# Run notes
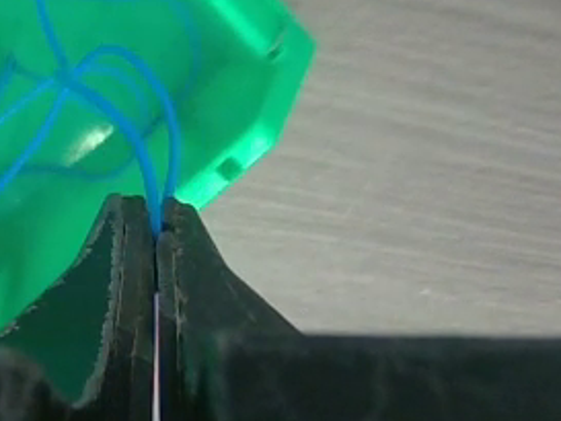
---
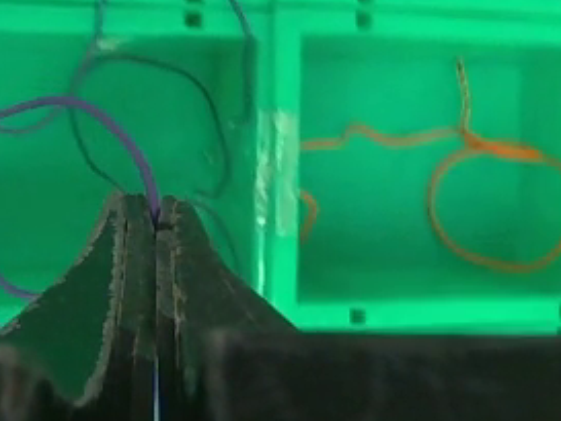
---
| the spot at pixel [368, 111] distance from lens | 15.4 inches |
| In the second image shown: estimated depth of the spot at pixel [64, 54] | 13.7 inches |
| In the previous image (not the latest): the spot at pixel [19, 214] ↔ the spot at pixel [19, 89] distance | 2.1 inches |
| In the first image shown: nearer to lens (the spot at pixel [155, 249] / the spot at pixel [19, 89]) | the spot at pixel [155, 249] |
